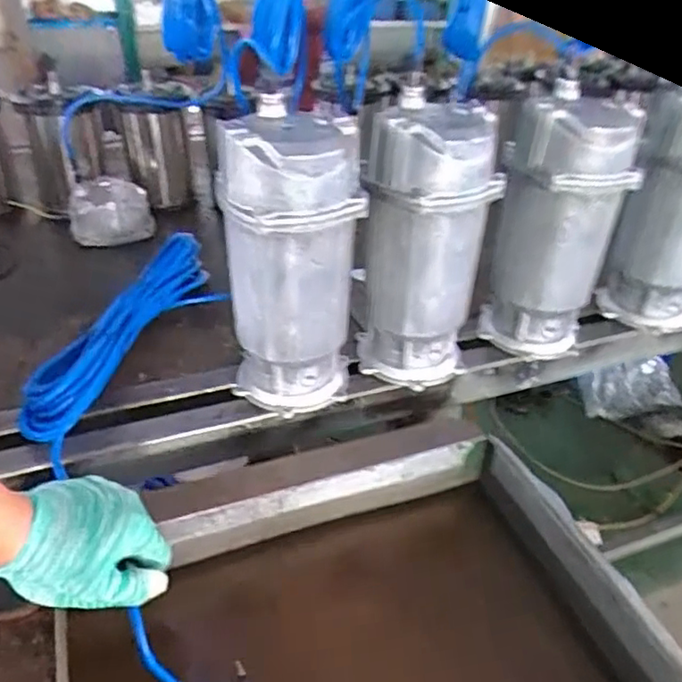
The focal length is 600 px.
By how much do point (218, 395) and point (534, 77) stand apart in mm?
1099

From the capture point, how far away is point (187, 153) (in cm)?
120.5

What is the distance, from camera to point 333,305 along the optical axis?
607mm

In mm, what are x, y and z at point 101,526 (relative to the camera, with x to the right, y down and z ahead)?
(-179, 138, 448)

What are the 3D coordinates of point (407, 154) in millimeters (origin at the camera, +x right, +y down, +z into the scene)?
(64, -179, 579)

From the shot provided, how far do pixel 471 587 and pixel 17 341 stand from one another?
0.664 meters

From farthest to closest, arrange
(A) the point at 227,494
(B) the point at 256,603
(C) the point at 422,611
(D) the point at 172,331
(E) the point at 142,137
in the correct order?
(E) the point at 142,137 > (D) the point at 172,331 > (C) the point at 422,611 > (B) the point at 256,603 > (A) the point at 227,494

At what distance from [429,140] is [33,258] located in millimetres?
740

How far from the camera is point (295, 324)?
596 millimetres

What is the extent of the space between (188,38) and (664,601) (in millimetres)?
1504

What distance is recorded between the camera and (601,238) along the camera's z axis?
2.263 ft

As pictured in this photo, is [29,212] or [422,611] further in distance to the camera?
[29,212]

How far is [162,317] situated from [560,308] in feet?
1.719

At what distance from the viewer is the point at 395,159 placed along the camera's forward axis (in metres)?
0.587

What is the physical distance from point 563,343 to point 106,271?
0.689 m

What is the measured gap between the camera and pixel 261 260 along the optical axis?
0.578 meters

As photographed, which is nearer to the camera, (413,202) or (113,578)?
(113,578)

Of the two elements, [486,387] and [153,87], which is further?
[153,87]

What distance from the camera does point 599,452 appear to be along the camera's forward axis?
6.142 feet

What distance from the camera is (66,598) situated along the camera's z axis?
17.05 inches

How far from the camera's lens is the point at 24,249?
102.1 cm

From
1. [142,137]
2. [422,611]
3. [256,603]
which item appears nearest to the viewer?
[256,603]

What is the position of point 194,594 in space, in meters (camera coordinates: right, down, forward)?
(-0.151, 0.259, 0.617)
